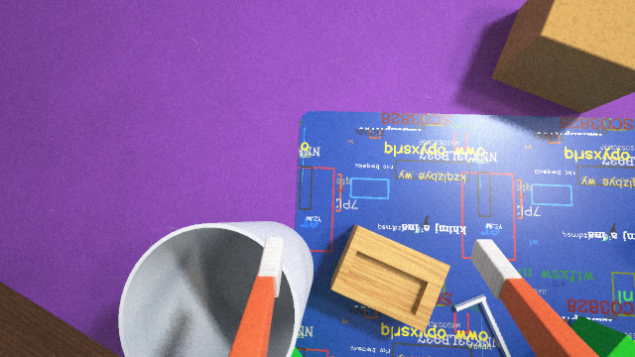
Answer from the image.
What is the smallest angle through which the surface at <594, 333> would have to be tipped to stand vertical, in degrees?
~0°

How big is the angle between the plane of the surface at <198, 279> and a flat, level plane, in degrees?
~90°

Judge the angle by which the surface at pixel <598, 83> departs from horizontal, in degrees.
~90°

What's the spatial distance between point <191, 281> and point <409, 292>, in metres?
~0.16 m

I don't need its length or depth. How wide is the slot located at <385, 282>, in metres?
~0.03 m

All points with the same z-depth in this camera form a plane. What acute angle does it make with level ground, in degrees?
~7°

